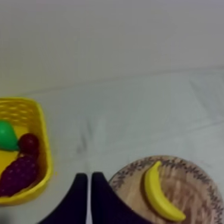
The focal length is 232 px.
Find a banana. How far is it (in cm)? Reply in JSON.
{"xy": [155, 193], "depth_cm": 48.0}
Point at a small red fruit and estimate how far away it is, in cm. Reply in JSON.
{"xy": [28, 143], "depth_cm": 52.9}
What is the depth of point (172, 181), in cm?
51.5
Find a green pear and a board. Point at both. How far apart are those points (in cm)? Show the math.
Green pear: pixel (2, 134), depth ~ 52.0 cm
Board: pixel (193, 190), depth ~ 49.2 cm
Gap in the image plane ~ 47.6 cm
Depth gap = 52.0 - 49.2 = 2.8 cm
Distance = sqrt(gap in the image plane**2 + depth gap**2) = sqrt(47.6**2 + 2.8**2) = 47.7 cm
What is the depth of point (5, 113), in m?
0.539
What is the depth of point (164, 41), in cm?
60.1
